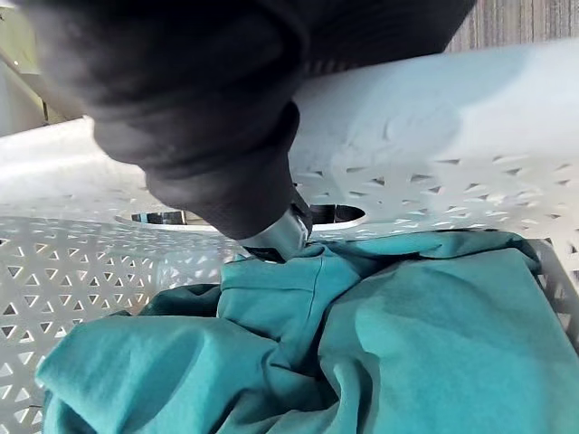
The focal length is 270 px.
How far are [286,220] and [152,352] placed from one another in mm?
85

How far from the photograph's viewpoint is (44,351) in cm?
16.1

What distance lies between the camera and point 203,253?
245mm

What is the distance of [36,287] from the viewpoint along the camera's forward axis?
0.16 metres

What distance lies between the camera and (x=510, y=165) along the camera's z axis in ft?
0.20

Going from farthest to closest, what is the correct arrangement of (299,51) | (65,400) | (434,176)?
(65,400) > (434,176) > (299,51)

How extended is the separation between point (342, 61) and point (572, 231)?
125 millimetres

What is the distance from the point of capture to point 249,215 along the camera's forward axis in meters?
0.06

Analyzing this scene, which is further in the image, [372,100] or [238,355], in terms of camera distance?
[238,355]

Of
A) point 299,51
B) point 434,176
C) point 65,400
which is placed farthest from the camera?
point 65,400

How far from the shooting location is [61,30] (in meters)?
0.03

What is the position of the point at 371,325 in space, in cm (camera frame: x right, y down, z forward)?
(3.4, 3.8, 10.5)

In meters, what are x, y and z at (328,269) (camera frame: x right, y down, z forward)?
(0.025, 0.022, 0.143)

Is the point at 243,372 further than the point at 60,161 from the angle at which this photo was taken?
Yes

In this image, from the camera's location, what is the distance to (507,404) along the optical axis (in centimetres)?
8.2

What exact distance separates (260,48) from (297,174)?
35 millimetres

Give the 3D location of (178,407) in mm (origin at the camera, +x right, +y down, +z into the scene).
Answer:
(-39, 67, 102)

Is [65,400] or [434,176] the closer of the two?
[434,176]

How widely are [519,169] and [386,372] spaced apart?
0.07m

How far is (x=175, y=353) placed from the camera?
0.11 metres

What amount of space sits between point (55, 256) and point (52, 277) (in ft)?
0.04

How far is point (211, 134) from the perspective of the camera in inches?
1.64

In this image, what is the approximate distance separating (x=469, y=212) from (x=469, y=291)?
0.03 meters
